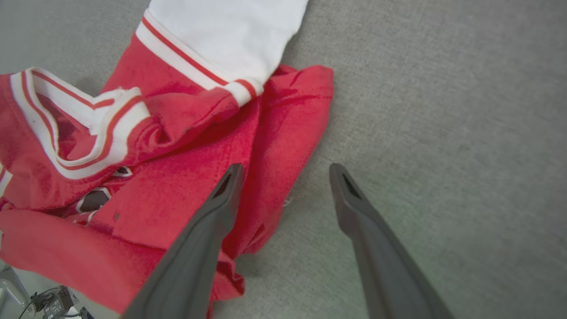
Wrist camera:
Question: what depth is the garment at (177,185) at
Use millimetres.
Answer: The garment at (177,185) sits about 122 mm away.

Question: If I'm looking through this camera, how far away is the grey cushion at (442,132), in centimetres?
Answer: The depth is 11 cm.

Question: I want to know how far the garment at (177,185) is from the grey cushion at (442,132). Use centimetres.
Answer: I'd say 15 cm.

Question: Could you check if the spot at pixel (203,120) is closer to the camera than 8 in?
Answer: Yes

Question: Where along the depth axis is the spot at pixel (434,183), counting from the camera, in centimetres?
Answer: Approximately 11 cm.

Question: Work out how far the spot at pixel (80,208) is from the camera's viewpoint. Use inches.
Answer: It's about 6 in away.

